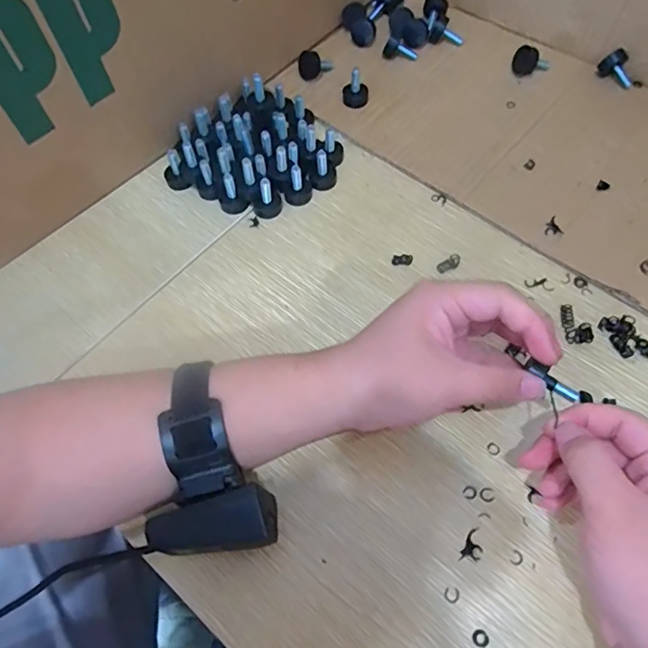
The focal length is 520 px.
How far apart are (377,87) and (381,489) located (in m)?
0.39

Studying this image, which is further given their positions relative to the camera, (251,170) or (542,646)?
(251,170)

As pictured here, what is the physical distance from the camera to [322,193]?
457 mm

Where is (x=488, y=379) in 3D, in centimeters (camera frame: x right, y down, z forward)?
(8.9, 3.0, 28.1)

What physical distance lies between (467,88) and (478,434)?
0.34 meters

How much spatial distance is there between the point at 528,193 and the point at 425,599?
0.32 m

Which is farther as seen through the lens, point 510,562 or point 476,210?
point 476,210

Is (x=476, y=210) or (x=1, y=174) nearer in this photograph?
(x=1, y=174)

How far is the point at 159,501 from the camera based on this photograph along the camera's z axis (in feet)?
0.99

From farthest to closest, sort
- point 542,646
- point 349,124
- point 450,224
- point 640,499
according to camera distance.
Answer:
point 349,124, point 450,224, point 542,646, point 640,499

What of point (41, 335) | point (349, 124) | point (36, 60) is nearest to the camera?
point (36, 60)

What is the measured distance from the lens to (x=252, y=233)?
43.9cm

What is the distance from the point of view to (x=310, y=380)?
29.1cm

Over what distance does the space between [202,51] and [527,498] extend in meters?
0.43

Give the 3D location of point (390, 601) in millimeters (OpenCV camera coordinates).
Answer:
(39, 162, 304)

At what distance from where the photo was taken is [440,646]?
29.2cm

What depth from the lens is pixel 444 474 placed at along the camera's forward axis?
0.34 metres

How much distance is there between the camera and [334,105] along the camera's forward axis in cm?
50.6

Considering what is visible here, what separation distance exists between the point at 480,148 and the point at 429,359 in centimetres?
27.3

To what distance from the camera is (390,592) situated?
0.31 m

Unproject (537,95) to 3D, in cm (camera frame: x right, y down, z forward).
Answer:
(20.3, -21.7, 49.3)

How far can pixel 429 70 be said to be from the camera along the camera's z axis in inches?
20.68

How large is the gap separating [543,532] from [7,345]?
40.2 centimetres
